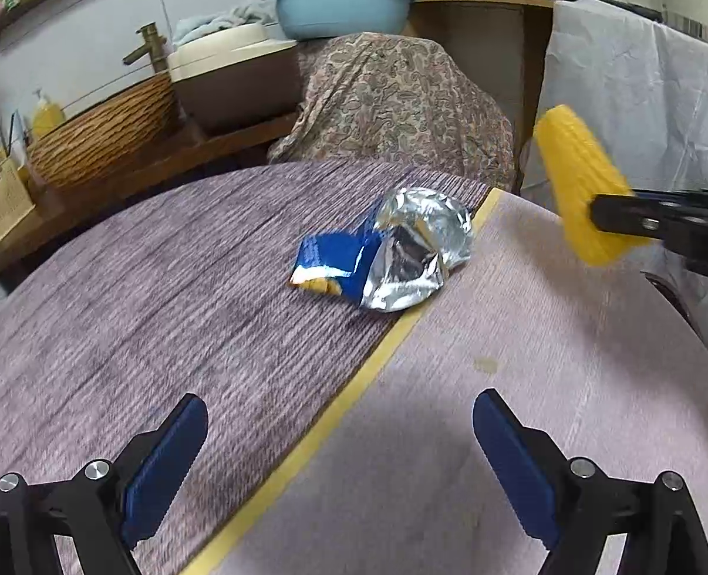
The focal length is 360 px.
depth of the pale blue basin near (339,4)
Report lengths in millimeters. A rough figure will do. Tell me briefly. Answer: Around 560mm.
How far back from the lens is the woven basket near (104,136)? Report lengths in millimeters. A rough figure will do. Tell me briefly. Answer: Approximately 495mm.
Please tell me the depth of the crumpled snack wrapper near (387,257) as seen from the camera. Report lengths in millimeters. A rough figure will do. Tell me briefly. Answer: 200mm, roughly.
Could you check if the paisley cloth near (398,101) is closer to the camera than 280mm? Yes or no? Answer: no
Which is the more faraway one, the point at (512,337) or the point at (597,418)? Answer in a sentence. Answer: The point at (512,337) is more distant.
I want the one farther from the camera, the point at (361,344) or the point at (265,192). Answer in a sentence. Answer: My answer is the point at (265,192).
